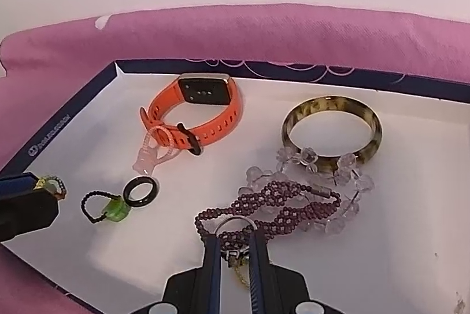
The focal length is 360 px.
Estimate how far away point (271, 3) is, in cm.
29.4
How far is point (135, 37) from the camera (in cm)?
35.9
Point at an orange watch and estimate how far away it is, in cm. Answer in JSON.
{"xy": [215, 89], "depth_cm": 25.0}
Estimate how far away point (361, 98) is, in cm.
21.7
